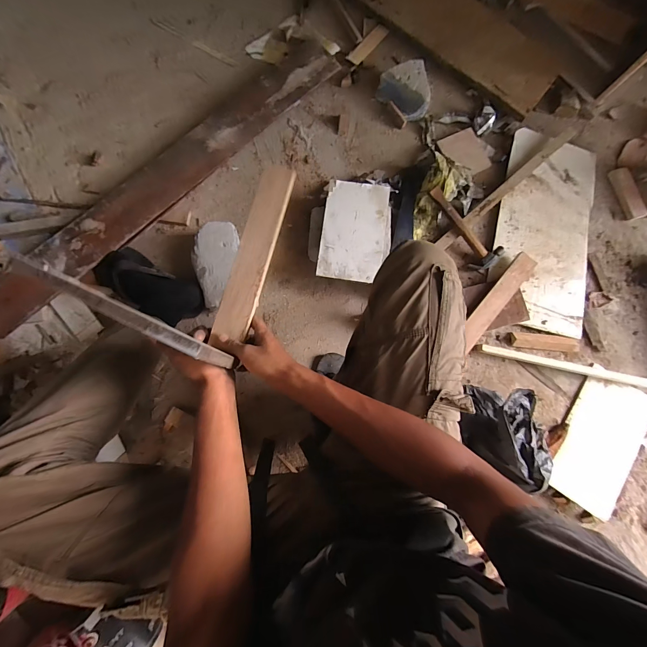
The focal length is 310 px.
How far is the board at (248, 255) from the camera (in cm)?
50.6
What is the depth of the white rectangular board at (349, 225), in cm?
73.7
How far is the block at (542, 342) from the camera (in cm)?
80.0
